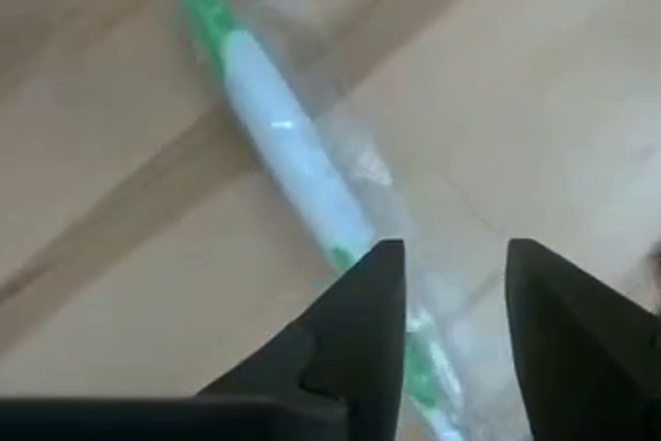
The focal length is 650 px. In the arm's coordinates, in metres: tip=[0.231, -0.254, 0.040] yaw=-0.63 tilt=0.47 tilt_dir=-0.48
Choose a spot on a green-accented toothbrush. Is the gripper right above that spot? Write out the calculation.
Green-accented toothbrush: pixel (288, 140)
Where the gripper would land: (353, 182)
Error right in the image ~ -0.017 m
Error up in the image ~ 0.013 m
Image right, in the arm's axes = (cos(yaw), sin(yaw)) = (cos(-0.63), sin(-0.63)) = (0.808, -0.589)
Image up, in the arm's axes = (-sin(yaw), cos(yaw)) = (0.589, 0.808)
Move = error right * image right + error up * image up = -0.017 * (0.808, -0.589) + 0.013 * (0.589, 0.808) = (-0.006, 0.021) m
Goal = tip + move = (0.231, -0.254) + (-0.006, 0.021) = (0.225, -0.233) m
Distance to move = sqrt((-0.006)**2 + 0.021**2) = 0.022 m
Lined up (within 0.02 m)? 0.022 >= 0.02, so no
